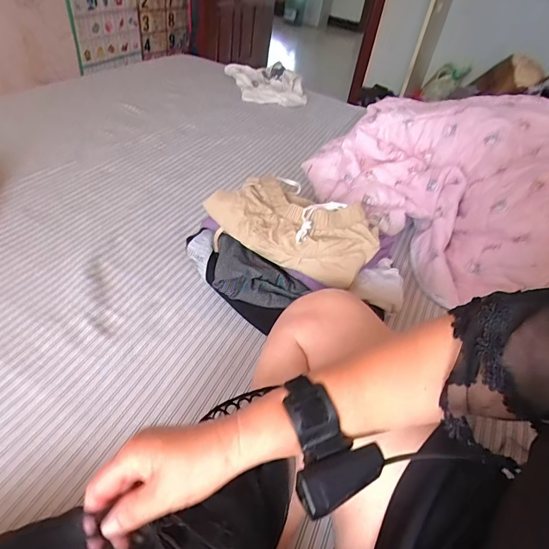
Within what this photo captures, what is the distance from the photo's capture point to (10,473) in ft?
1.377

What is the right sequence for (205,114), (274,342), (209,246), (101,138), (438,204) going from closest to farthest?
(274,342), (209,246), (438,204), (101,138), (205,114)

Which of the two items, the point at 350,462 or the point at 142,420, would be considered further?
the point at 142,420

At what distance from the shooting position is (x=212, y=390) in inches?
20.79

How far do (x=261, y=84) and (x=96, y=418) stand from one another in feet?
4.993

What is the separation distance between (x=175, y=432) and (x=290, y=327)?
18.4cm

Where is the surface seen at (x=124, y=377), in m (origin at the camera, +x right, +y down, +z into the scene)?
(-0.197, 0.135, 0.516)

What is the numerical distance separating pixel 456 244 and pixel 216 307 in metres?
0.458

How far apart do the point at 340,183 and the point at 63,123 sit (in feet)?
2.584

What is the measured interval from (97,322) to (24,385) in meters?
0.123

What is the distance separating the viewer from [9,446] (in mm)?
439

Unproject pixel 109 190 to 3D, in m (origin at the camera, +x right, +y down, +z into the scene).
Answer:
(-0.358, -0.184, 0.856)

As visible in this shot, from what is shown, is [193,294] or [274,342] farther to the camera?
[193,294]

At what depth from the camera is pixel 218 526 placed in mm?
293

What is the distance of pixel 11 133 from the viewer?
100.0 cm

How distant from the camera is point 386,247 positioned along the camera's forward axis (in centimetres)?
67.7

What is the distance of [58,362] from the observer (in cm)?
52.2

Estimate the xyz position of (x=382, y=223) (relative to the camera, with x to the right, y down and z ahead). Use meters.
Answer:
(0.211, -0.100, 0.767)

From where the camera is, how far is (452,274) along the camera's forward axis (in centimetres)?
73.5

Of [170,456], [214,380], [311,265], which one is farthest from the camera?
[311,265]

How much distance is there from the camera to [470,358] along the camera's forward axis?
0.997 ft

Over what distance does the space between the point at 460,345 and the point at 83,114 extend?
1200 mm

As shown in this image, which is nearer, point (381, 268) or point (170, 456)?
point (170, 456)
